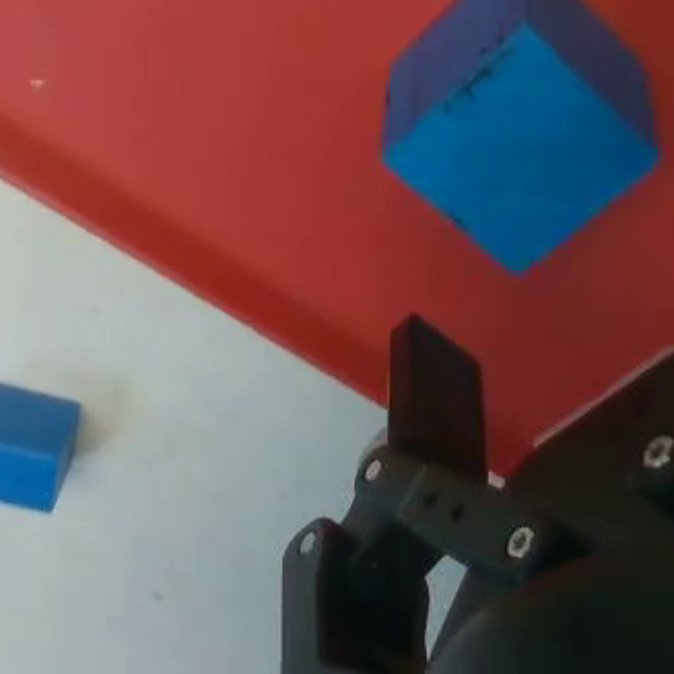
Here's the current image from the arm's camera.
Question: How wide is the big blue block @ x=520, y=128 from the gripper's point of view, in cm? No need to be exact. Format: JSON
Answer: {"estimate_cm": 7}

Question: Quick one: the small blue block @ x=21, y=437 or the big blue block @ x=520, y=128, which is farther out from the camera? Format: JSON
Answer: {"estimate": "small blue block"}

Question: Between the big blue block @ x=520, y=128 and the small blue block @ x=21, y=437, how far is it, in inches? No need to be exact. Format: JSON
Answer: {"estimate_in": 8}

